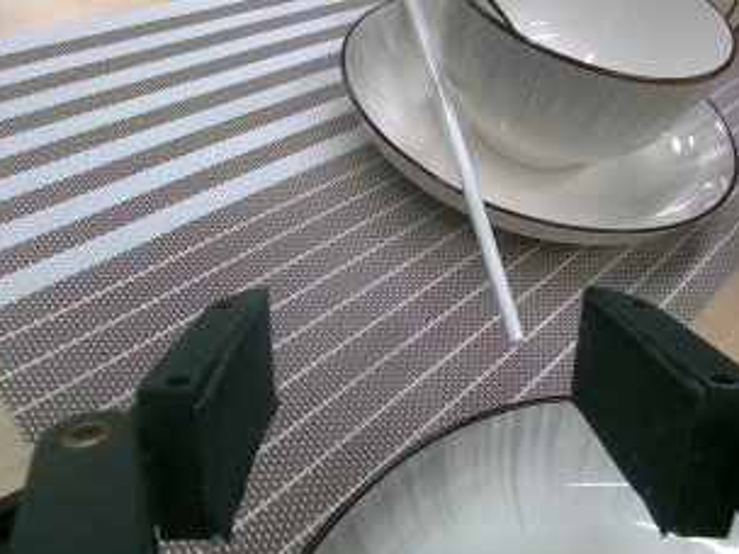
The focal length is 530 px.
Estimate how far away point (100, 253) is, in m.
0.18
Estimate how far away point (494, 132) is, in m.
0.21
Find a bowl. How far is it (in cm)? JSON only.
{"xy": [572, 83], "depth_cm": 17.5}
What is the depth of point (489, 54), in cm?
18.4
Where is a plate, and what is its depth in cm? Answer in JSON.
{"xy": [504, 504], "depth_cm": 13.3}
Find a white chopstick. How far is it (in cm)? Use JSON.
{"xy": [504, 290], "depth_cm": 15.5}
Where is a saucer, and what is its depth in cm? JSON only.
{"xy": [625, 200], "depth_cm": 23.6}
